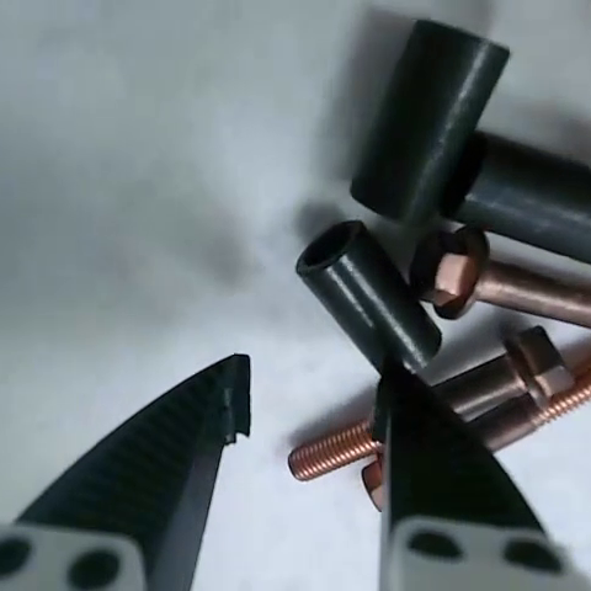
How long is the black cylindrical plastic sleeves @ (x=368, y=296) please, in cm? Number only.
Answer:
3.9
will need to grip the black cylindrical plastic sleeves @ (x=368, y=296), how wide is it
[cm] Number only.
Answer:
1.8
Depth estimate for the black cylindrical plastic sleeves @ (x=368, y=296), please. [cm] Number only.
Answer:
12.0
